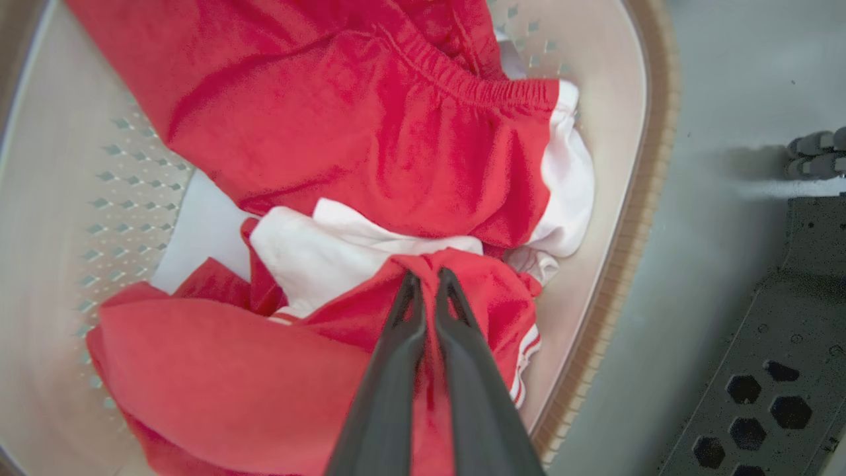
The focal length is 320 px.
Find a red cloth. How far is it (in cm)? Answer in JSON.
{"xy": [301, 93], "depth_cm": 15.9}
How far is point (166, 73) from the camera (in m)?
0.140
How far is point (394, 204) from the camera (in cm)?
15.8
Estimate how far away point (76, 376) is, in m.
0.147
